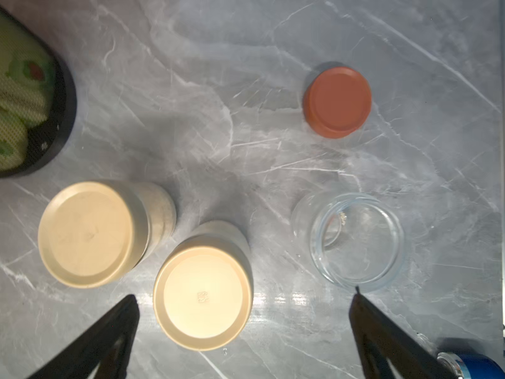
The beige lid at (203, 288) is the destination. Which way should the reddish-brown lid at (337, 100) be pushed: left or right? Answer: left
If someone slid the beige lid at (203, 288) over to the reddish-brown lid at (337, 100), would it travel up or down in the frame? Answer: up
